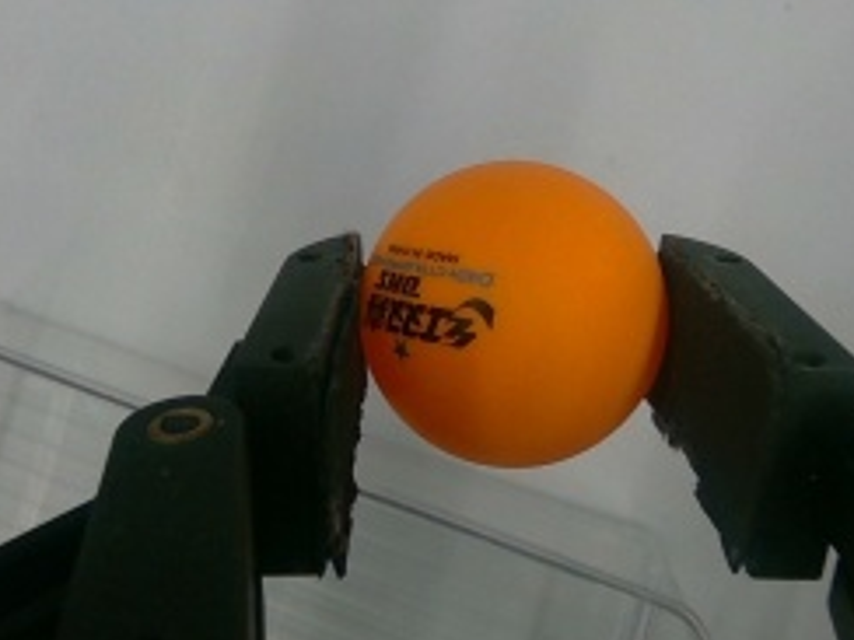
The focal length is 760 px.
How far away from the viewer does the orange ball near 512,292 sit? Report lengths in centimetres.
7.5
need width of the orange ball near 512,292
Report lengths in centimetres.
3.3
